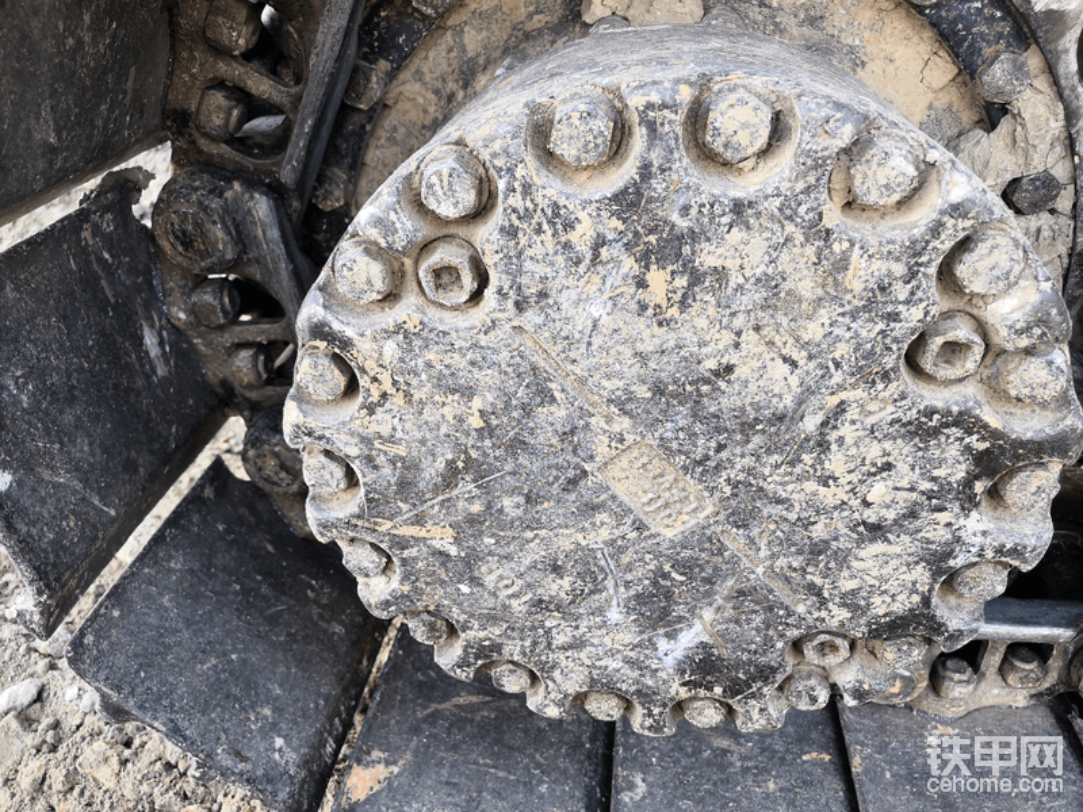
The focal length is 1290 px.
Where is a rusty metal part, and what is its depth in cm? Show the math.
Location: (232, 282)
Endpoints: (199, 168), (267, 406)
Span in the image = √((267 − 199)² + (406 − 168)²) = 248 px
Real span ≈ 14.8 cm
Depth = focal length × real span / span in the image = 1290 × 14.8 / 248 = 77.0 cm
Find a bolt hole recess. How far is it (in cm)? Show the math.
Location: (762, 157)
Endpoints: (682, 134), (796, 137)
Span in the image = √((796 − 682)² + (137 − 134)²) = 114 px
Real span ≈ 5.0 cm
Depth = focal length × real span / span in the image = 1290 × 5.0 / 114 = 56.6 cm
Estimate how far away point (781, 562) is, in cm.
65.6
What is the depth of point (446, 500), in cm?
65.4
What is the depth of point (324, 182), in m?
0.765
